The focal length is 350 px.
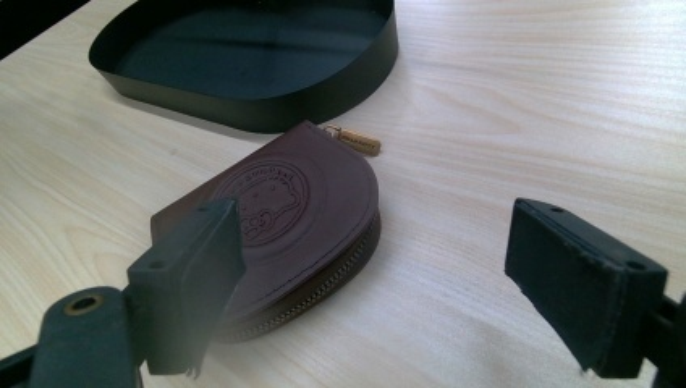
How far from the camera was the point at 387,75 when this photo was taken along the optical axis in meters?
0.238

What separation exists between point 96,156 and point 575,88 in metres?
0.329

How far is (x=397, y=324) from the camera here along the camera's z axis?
146 millimetres

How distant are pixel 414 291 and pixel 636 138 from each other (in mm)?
131

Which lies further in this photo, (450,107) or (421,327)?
(450,107)

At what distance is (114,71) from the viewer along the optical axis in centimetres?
33.8

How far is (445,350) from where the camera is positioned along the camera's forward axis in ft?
0.447

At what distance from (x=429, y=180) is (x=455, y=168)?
0.049 ft

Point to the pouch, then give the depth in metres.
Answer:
[279, 219], 0.158 metres

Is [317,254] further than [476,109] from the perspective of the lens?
No

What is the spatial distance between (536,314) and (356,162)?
0.097 m

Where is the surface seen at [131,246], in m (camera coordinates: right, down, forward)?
(-0.124, 0.031, 0.205)

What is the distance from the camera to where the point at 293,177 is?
6.71 inches

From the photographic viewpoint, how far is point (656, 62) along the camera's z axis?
191 mm

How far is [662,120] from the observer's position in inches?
6.69

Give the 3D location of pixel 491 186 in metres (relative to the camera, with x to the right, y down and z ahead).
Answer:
(0.073, -0.003, 0.172)

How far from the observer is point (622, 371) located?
6.8 centimetres

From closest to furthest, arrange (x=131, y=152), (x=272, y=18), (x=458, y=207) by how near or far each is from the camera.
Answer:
(x=458, y=207) → (x=131, y=152) → (x=272, y=18)
